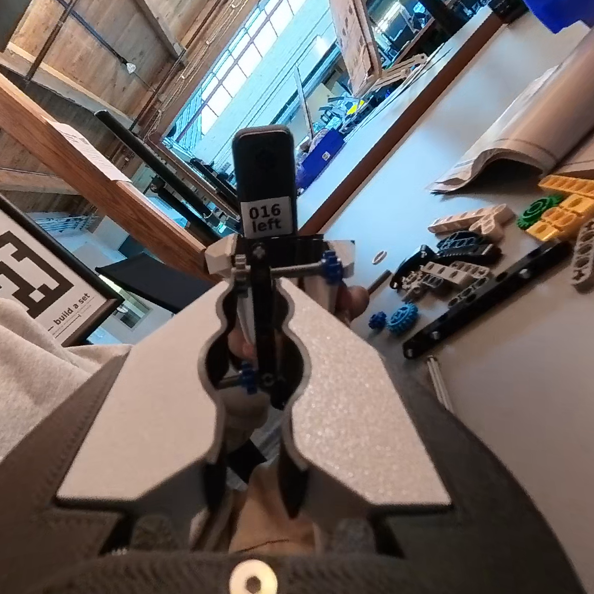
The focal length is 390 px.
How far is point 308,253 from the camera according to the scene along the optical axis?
9.23 inches

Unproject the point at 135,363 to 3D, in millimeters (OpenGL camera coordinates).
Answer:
(-38, -16, -87)

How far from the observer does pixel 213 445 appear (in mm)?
70

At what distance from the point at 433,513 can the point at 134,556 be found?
0.046 meters

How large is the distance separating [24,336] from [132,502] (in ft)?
1.247

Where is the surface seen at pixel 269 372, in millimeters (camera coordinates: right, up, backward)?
(-11, -29, -147)

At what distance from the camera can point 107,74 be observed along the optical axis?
4778 millimetres

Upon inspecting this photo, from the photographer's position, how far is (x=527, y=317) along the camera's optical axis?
0.576 feet

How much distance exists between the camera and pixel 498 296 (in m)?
0.196

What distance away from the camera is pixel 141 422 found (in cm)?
7.3

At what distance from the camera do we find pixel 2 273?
0.644m

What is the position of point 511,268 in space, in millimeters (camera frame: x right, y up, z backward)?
(98, 12, -196)

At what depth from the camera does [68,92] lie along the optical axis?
3.904 metres

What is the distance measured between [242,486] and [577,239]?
16.89 inches

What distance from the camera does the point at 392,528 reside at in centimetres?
6.1
